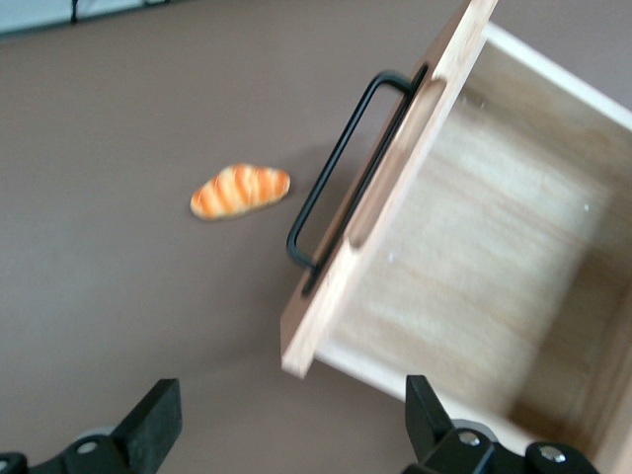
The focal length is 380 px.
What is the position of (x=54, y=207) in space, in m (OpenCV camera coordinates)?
(-0.352, -0.046, 0.507)

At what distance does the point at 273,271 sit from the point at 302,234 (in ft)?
0.22

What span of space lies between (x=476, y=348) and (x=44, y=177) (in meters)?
0.57

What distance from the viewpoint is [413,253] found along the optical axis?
0.35 metres

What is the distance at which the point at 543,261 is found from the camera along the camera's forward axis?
372 millimetres

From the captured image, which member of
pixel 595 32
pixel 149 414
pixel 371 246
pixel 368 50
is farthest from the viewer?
pixel 595 32

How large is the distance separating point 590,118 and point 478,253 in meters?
0.15

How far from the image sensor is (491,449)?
9.8 centimetres

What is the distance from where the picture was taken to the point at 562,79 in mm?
314

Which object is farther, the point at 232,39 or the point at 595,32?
the point at 595,32

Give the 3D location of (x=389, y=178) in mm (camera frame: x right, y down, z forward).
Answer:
(47, -43, 256)

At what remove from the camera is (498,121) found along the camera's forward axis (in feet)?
1.20

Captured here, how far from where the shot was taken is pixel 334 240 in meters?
0.28

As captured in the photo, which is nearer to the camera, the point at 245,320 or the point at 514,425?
the point at 514,425

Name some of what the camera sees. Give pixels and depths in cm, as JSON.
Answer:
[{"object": "toy", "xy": [239, 191], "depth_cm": 50.5}, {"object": "handle", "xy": [341, 145], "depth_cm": 28.9}, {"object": "drawer", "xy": [494, 247], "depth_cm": 36.5}]

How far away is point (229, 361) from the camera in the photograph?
20.99 inches

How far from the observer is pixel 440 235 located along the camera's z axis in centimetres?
35.8

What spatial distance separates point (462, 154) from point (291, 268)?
0.916 ft
